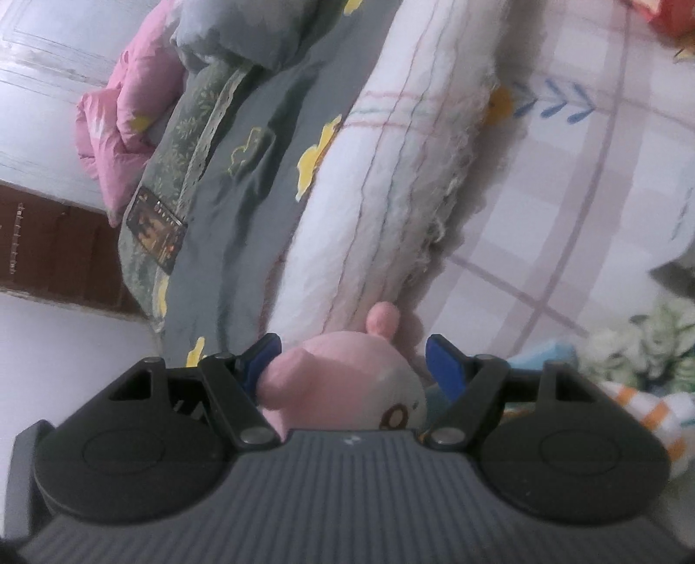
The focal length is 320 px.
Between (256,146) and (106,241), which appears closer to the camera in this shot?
(256,146)

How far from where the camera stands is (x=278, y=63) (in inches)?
14.11

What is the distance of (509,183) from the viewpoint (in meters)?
0.178

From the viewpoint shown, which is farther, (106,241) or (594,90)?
(106,241)

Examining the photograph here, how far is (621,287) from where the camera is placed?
12.8 cm

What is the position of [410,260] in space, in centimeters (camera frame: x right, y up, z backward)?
(3.2, 0.4, -18.1)

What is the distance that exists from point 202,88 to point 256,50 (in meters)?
0.130

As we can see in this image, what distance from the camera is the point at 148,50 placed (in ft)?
1.789

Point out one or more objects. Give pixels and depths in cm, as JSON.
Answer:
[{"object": "checked mat", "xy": [586, 208], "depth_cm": 14.7}]

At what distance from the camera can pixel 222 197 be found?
1.197 feet

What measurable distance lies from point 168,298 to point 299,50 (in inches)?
14.91

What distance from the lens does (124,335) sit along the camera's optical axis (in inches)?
92.74

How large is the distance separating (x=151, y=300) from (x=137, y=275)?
5.8 cm

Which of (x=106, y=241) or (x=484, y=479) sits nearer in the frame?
(x=484, y=479)

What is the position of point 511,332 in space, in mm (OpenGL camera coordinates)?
(90, -37, -166)

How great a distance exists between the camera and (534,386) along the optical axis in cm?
7.3

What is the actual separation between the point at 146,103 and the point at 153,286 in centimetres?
55.7

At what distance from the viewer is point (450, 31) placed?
0.505 ft
